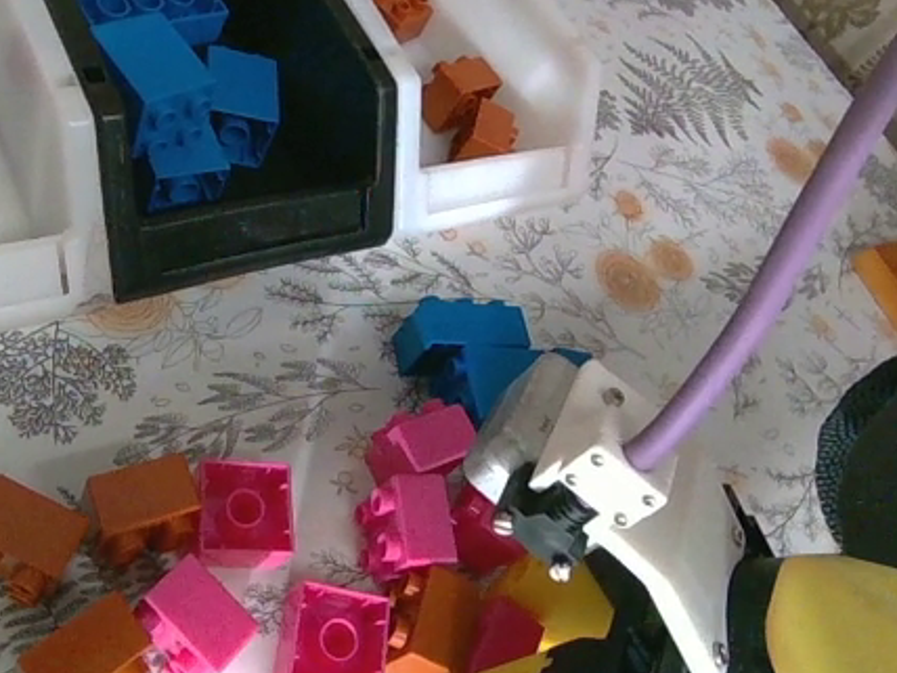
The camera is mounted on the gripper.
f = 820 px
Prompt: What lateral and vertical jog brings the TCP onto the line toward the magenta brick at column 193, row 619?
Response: Shift 1.9 inches to the left and 4.5 inches down.

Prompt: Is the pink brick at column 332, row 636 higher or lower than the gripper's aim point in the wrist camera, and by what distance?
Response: Moving 5.4 inches down aligns it.

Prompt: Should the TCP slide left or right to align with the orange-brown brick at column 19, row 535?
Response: Looks like left.

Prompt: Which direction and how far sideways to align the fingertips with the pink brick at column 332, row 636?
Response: My estimate is 0.3 inches to the left.

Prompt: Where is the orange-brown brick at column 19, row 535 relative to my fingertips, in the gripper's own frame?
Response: The hand-frame displacement from the fingertips to the orange-brown brick at column 19, row 535 is 3.8 inches to the left, 3.5 inches down and 4.4 inches forward.

